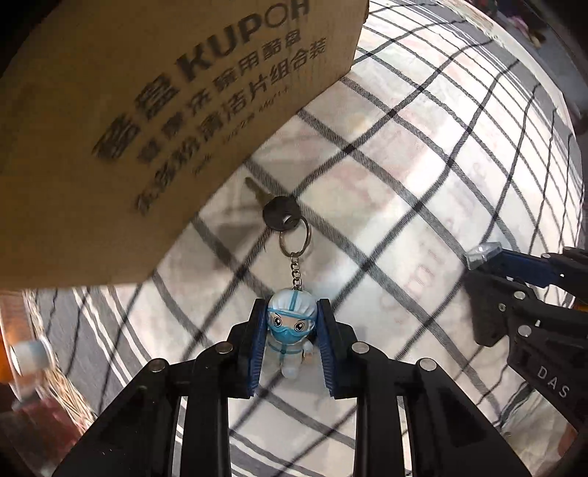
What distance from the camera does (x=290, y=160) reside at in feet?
0.427

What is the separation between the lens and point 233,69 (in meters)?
0.060

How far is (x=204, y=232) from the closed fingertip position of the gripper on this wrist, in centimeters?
6.9

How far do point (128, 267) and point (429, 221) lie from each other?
0.575ft

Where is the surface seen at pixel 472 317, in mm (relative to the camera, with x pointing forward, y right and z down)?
(114, 125, 47)

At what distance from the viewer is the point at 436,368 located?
59mm

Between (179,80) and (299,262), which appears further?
(299,262)

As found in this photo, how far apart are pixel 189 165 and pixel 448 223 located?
0.497ft

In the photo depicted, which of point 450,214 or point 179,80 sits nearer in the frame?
point 179,80

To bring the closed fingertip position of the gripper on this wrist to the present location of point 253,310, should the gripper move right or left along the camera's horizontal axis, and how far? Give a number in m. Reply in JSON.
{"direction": "left", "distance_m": 0.018}

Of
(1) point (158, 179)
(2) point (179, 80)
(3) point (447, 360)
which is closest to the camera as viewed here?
(2) point (179, 80)

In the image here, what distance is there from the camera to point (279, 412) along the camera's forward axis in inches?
4.69

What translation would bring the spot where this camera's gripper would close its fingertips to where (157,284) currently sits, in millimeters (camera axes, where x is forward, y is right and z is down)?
(0, -89, -12)

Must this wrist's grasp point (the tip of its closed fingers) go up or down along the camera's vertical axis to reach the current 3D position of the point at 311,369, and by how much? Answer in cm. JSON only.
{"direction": "down", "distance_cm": 3.6}

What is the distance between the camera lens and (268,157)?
13.1cm

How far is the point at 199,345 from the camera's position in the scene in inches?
4.96

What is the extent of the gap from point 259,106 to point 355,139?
6.7 centimetres

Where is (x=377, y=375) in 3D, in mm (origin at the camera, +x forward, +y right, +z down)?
(61, 28, 41)

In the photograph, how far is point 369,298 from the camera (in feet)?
0.398

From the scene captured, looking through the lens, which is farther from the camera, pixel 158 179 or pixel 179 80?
pixel 158 179

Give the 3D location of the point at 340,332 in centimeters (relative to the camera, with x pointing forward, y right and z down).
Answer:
(8.8, 2.0, 3.5)

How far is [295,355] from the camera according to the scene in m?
0.108

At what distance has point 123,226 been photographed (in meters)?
0.075

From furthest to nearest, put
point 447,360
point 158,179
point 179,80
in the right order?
point 447,360, point 158,179, point 179,80

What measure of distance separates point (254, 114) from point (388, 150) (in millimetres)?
87

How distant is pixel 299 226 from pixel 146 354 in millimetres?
143

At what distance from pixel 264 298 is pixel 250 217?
48 mm
